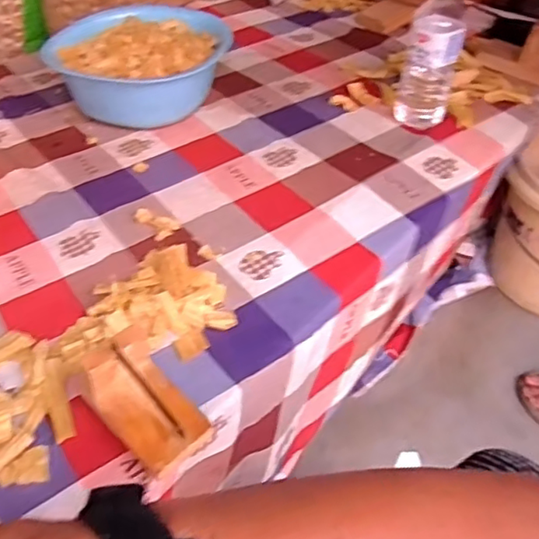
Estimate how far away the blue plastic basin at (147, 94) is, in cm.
94.1
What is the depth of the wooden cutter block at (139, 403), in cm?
49.6
